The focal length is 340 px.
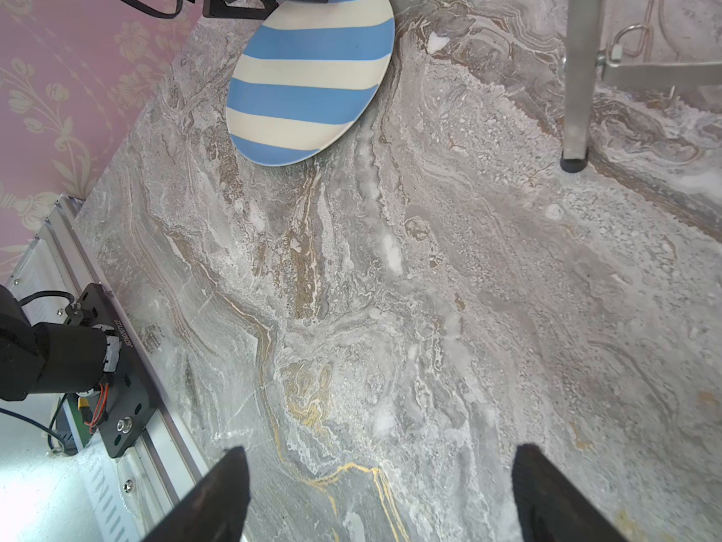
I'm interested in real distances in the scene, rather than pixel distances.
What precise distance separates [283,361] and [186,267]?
0.17m

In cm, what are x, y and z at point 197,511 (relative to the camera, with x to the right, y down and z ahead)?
(-3.3, 4.6, 7.2)

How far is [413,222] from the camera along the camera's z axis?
0.26 metres

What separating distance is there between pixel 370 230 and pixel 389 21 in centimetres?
18.6

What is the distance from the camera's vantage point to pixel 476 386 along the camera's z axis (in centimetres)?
21.6

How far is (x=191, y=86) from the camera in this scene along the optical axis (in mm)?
462

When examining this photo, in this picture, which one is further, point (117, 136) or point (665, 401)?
point (117, 136)

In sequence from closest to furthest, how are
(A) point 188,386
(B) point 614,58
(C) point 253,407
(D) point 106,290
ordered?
(B) point 614,58, (C) point 253,407, (A) point 188,386, (D) point 106,290

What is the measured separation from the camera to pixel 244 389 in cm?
30.2

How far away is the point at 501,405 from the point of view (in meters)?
0.21

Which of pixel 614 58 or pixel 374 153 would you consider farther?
pixel 374 153

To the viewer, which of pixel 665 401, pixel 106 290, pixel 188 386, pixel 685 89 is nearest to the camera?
pixel 665 401

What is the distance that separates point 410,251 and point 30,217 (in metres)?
0.61

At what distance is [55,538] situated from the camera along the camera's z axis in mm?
368

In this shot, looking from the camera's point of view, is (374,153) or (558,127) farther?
(374,153)

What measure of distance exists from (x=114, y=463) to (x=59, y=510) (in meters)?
0.09

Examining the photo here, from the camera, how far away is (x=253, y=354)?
307mm

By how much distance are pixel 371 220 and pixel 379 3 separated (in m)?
0.20

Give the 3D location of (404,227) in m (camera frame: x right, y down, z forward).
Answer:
(0.035, -0.032, 0.267)

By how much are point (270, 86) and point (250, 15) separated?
0.08 meters

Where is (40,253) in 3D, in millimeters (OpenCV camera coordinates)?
(-474, -25, 539)

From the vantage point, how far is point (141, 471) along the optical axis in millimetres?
335

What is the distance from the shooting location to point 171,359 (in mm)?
354
